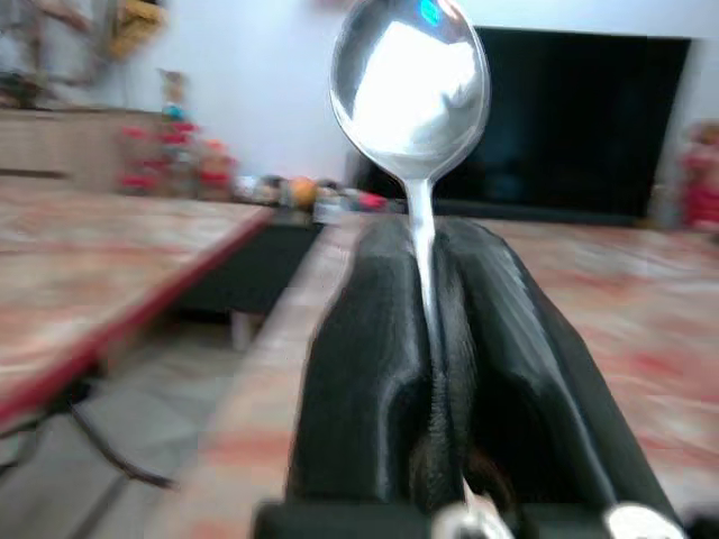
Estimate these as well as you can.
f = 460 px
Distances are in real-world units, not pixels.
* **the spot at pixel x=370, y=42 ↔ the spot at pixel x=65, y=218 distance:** 39.4 inches.
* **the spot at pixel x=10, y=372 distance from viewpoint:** 14.1 inches.
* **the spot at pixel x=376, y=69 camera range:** 4.4 inches.
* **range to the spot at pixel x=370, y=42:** 4.4 inches.
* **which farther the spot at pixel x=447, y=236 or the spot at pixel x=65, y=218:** The spot at pixel x=65, y=218.
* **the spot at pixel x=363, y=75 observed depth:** 4.4 inches.
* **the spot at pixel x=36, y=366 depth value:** 14.5 inches.
